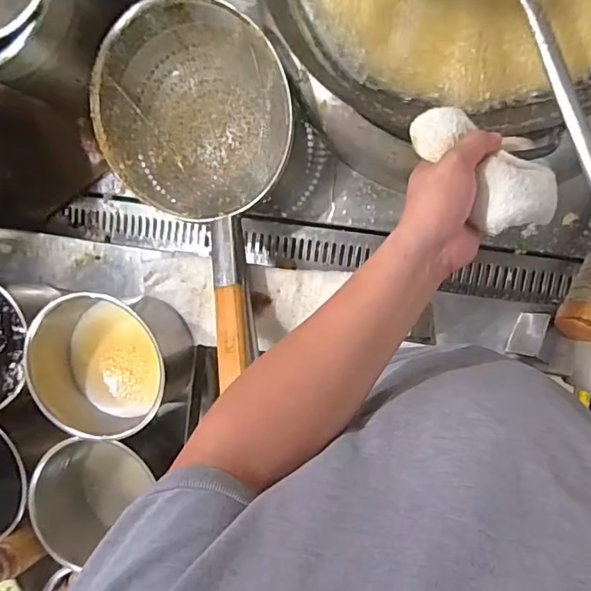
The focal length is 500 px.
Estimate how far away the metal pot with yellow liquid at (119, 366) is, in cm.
64.1
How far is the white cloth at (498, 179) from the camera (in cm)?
42.6
